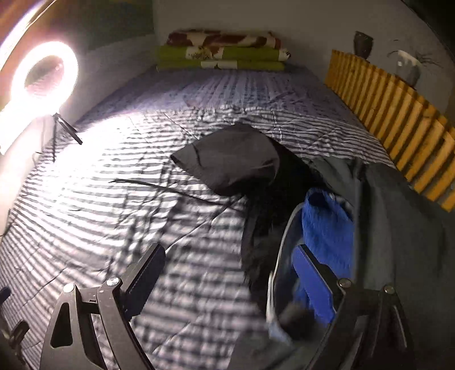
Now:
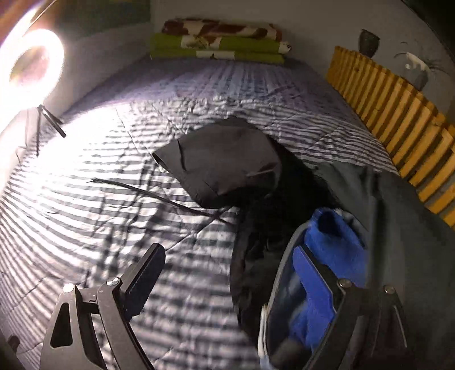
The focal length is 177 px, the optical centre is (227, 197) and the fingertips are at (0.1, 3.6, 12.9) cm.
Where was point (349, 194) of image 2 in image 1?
[339, 181]
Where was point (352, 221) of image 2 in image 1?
[344, 203]
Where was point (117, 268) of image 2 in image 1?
[140, 253]
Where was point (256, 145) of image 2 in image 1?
[260, 146]
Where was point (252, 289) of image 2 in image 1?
[260, 261]
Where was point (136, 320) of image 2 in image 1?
[157, 298]
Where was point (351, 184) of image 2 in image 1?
[341, 173]
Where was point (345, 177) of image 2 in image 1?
[336, 168]
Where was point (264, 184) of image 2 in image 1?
[266, 175]
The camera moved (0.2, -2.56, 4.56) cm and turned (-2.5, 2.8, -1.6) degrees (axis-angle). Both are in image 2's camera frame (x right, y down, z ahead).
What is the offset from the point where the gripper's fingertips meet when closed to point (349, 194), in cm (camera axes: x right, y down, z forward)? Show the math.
In image 1: (339, 181)
Lens distortion: too large to triangulate
Depth ≈ 17.5 cm
Right of the camera ≈ 14.5 cm
Down from the camera ≈ -0.4 cm
From the fingertips = (right, down, depth) − fingertips = (14.5, -0.4, 17.5) − (0.1, 3.6, 12.9) = (14.4, -4.0, 4.6) cm
Between the fingers? no
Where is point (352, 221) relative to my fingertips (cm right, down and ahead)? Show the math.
In image 1: (344, 203)
Lens distortion: too large to triangulate
Depth ≈ 15.7 cm
Right of the camera ≈ 13.6 cm
Down from the camera ≈ 2.5 cm
From the fingertips = (right, down, depth) − fingertips = (13.6, 2.5, 15.7) − (0.1, 3.6, 12.9) = (13.5, -1.1, 2.8) cm
Between the fingers? no
